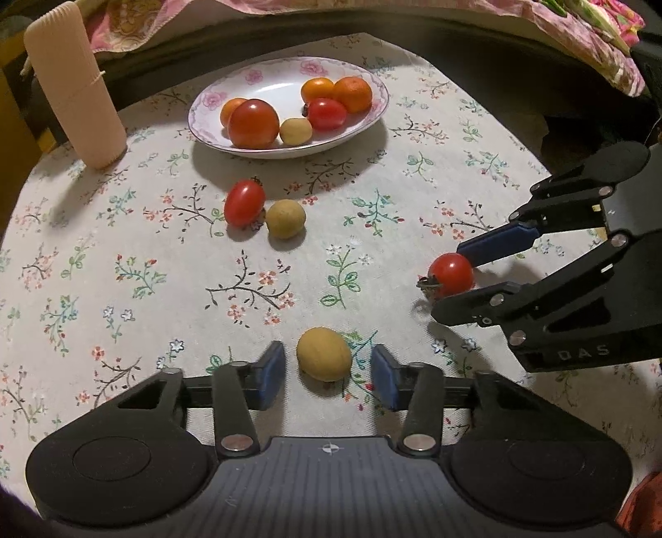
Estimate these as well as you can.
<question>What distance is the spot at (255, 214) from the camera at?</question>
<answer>It's about 199mm away.</answer>
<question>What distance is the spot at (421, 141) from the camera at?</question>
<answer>It's about 253mm away.</answer>
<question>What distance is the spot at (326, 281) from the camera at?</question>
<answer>It's about 188mm away.</answer>
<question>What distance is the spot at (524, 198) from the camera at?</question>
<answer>It's about 222mm away.</answer>
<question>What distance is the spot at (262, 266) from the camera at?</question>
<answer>It's about 193mm away.</answer>
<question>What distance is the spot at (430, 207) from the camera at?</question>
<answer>It's about 216mm away.</answer>
